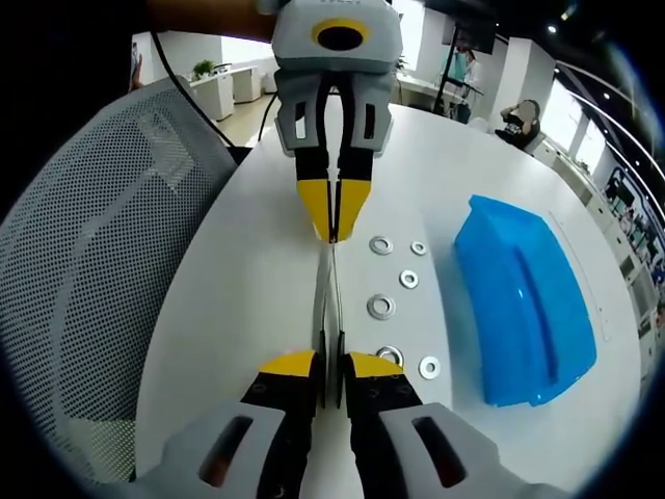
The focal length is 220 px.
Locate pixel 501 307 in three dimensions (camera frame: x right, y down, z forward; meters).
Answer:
(0.111, 0.035, 0.112)

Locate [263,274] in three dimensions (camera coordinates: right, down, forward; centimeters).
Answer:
(-5.2, 1.5, 15.5)

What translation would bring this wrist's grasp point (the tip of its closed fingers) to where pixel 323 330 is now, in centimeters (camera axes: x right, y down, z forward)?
(-1.0, -1.5, 0.5)

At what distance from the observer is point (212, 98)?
2.16 meters

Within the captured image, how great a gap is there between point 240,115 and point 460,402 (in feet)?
11.69

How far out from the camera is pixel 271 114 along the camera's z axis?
252.5 cm

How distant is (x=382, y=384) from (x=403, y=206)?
0.18m

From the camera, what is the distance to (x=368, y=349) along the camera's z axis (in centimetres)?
12.7

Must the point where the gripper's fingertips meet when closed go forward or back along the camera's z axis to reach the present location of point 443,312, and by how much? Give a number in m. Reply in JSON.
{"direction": "forward", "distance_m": 0.020}

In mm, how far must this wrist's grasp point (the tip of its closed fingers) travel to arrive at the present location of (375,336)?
25

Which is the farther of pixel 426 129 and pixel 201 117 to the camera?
pixel 426 129

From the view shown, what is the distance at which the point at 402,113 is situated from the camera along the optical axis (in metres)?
0.49

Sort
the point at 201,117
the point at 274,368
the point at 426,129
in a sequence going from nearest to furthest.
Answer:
1. the point at 274,368
2. the point at 201,117
3. the point at 426,129

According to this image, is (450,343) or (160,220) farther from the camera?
(160,220)

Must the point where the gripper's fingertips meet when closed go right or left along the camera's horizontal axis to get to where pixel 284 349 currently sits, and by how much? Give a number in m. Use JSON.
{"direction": "left", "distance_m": 0.034}

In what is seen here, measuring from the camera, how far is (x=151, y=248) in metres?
0.16

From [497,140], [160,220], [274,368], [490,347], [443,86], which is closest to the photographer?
[274,368]

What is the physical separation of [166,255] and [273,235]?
11.9 cm

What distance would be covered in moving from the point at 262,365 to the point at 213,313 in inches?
1.98

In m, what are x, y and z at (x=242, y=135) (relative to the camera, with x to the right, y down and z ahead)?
(-1.016, -1.317, 2.040)

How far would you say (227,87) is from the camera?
7.324ft

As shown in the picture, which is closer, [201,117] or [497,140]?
[201,117]

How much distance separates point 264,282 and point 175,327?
7.7 cm

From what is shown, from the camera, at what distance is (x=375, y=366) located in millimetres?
89

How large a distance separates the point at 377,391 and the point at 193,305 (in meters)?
0.13

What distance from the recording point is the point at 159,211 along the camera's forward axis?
0.526 feet

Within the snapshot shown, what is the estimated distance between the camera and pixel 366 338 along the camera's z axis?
0.13m
